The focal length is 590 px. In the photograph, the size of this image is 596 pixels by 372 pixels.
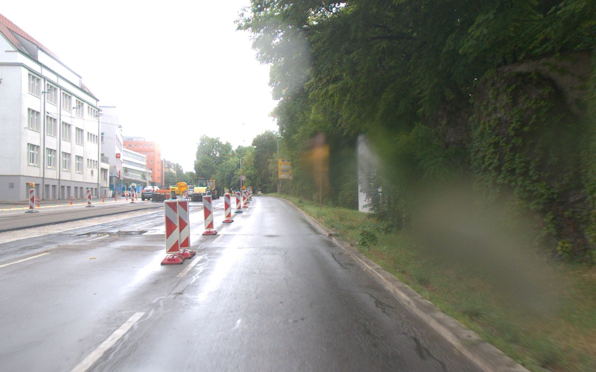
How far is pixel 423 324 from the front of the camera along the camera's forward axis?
680 cm

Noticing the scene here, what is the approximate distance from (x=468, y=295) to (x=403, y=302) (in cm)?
92

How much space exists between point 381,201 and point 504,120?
15.0 metres

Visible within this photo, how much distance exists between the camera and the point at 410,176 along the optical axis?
654 inches

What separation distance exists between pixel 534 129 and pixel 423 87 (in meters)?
5.60

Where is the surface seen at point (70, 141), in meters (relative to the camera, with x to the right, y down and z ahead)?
(-30.56, -5.74, 78.20)

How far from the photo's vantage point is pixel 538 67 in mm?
12175

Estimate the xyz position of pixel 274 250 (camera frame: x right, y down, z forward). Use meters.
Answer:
(-0.60, 1.54, 14.52)

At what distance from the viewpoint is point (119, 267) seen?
1117cm

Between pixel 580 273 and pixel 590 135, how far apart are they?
2.35 metres

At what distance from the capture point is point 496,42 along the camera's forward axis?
41.8 ft

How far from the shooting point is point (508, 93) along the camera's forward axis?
12.8 metres

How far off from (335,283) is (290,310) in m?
2.34

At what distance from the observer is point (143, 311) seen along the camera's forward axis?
7382 millimetres

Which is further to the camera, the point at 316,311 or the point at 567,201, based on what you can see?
the point at 567,201

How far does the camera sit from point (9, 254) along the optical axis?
43.7 feet

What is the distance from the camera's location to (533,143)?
12.2m

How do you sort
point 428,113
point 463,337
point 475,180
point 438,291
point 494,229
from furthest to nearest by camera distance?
1. point 428,113
2. point 475,180
3. point 494,229
4. point 438,291
5. point 463,337

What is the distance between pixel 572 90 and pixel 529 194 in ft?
6.96

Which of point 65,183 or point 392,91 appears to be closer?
point 392,91

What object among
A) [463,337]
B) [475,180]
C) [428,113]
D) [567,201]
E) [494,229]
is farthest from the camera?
[428,113]

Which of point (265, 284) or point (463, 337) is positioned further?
point (265, 284)

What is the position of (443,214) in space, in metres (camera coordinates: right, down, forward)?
(4.03, 0.75, 16.31)
